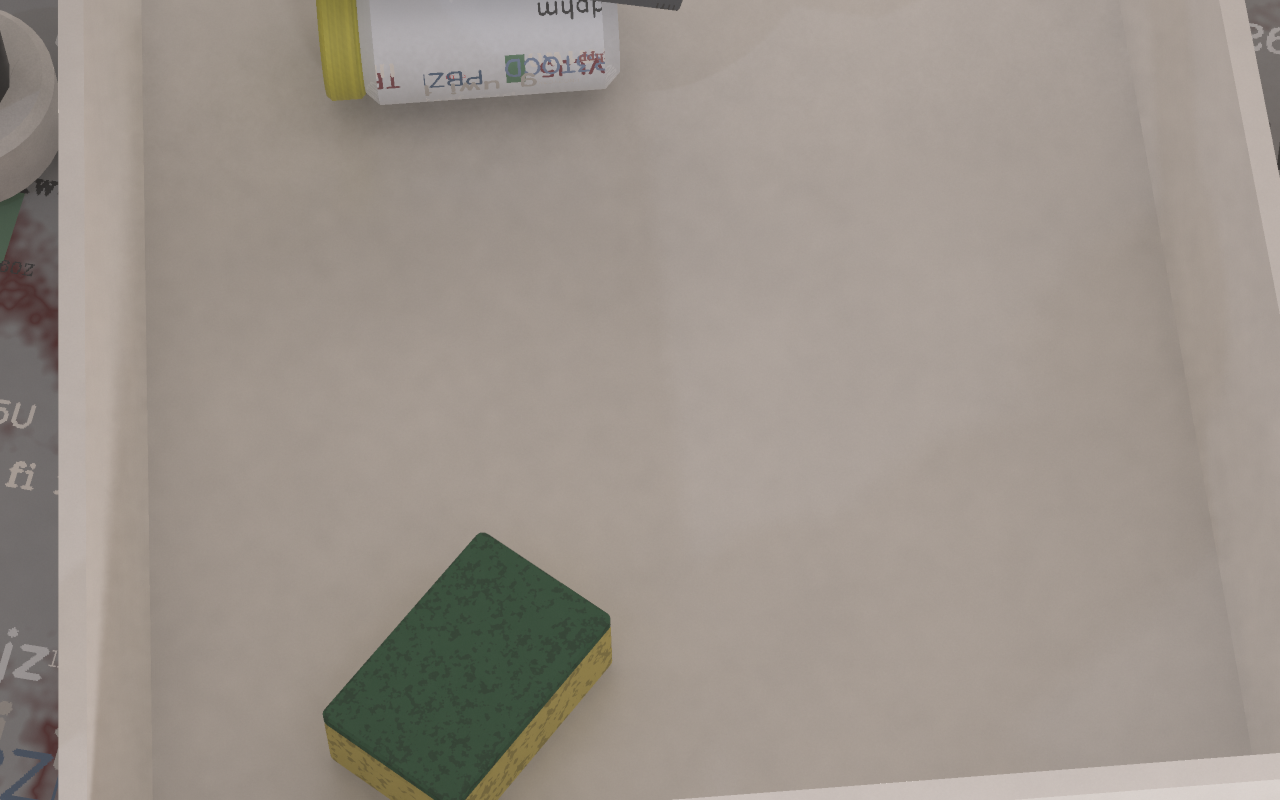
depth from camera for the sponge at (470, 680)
4.3 feet.
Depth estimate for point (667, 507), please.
Somewhere near 4.5 feet.
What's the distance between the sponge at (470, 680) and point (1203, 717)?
About 0.8 feet apart.
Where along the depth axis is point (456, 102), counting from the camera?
I'd say 4.8 feet.
